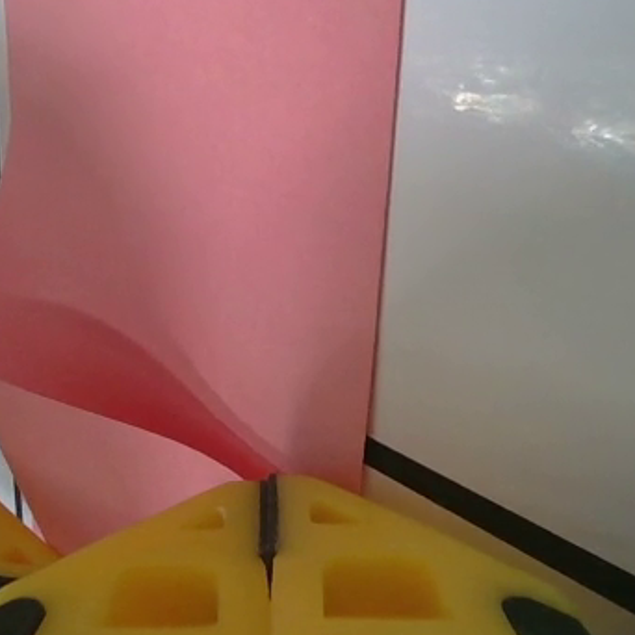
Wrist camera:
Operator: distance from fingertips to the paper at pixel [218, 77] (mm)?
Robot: The fingertips are 59 mm from the paper at pixel [218, 77].
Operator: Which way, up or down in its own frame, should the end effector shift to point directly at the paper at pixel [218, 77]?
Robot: To aim directly at the paper at pixel [218, 77], the end effector must shift, in its own frame, up.
